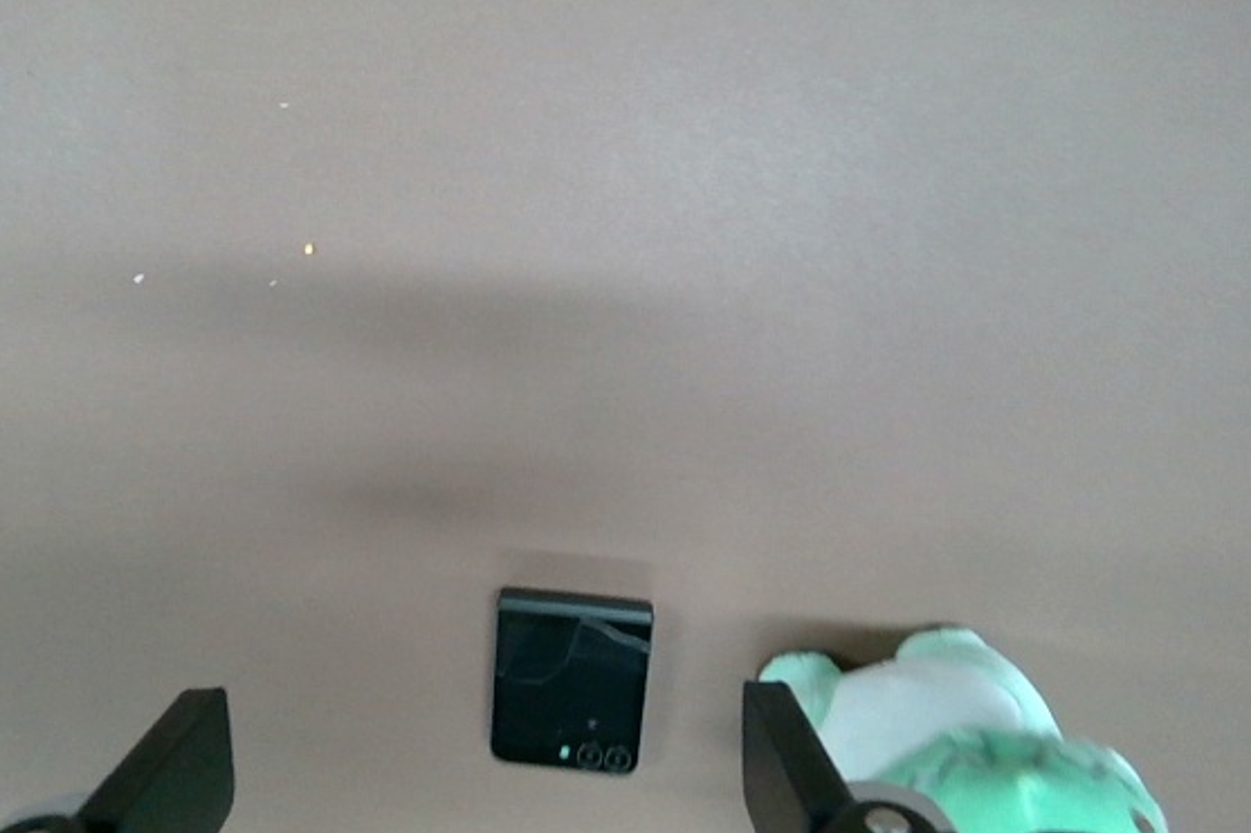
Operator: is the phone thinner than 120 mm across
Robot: Yep
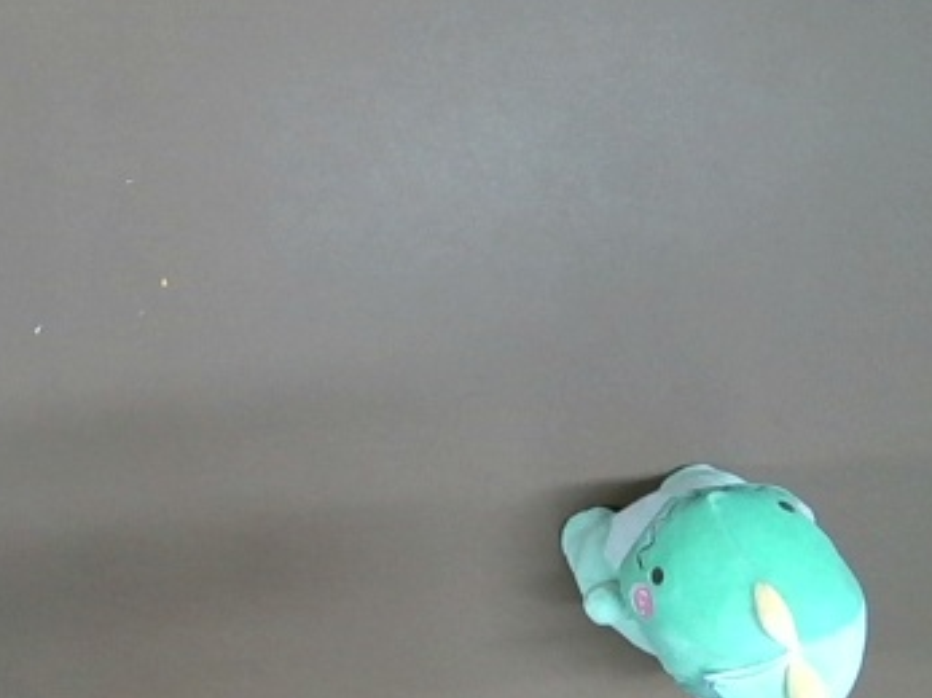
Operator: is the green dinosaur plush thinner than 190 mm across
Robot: Yep
